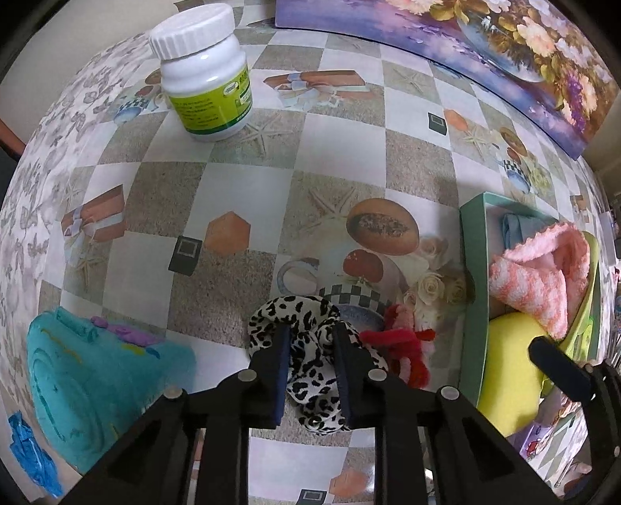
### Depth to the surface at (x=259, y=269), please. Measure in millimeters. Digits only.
146

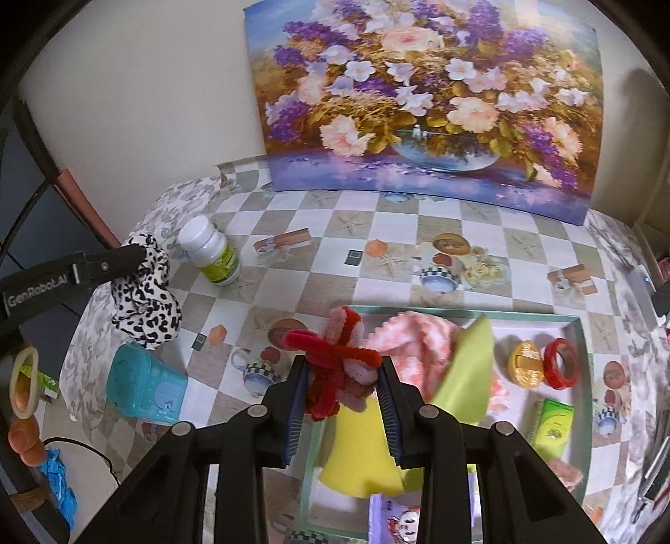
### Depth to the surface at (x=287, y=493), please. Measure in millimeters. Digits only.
202

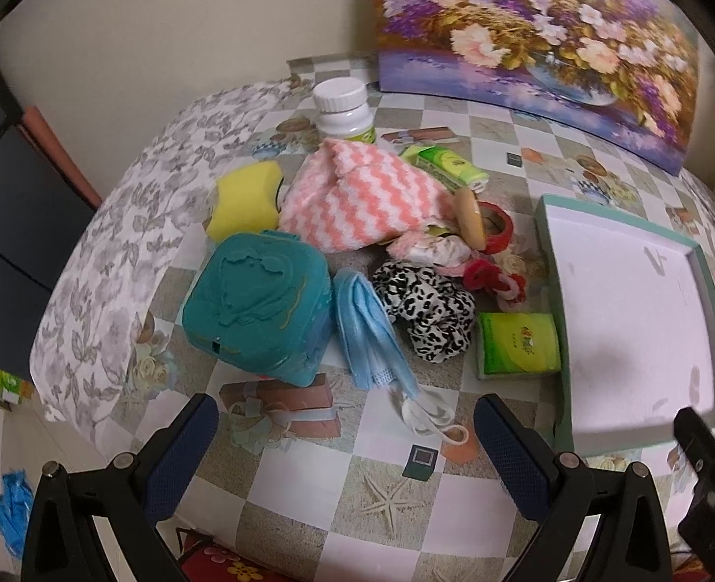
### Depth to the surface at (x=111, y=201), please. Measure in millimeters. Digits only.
402

